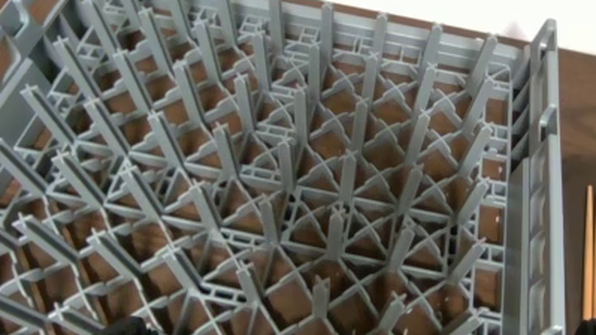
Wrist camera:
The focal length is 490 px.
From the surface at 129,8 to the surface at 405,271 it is 41 cm.
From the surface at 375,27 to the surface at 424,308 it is 30 cm.
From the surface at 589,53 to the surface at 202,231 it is 49 cm.
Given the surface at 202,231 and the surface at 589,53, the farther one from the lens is the surface at 589,53.
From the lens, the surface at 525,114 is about 45 cm away.
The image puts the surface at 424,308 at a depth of 39 cm.
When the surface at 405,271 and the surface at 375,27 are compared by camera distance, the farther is the surface at 375,27.
